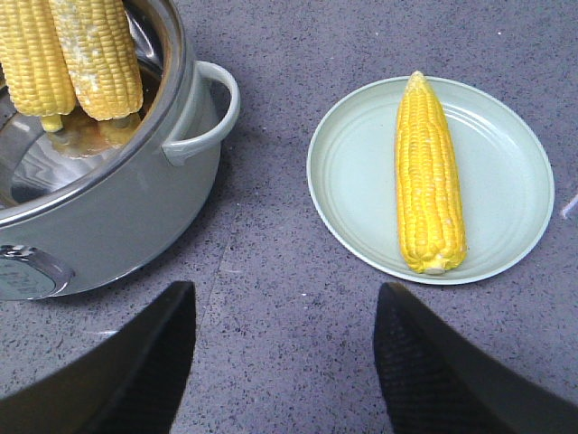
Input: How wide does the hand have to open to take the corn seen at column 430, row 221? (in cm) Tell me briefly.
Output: Probably around 4.5 cm.
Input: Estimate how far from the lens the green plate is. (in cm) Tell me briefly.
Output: It's about 38.0 cm away.
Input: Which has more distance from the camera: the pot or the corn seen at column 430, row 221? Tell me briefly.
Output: That's the corn.
